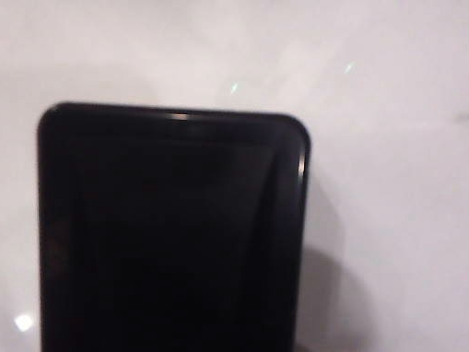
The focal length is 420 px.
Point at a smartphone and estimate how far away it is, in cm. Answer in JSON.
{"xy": [171, 207], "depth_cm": 7.3}
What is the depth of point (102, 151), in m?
0.074
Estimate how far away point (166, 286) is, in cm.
7.5
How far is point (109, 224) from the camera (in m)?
0.074
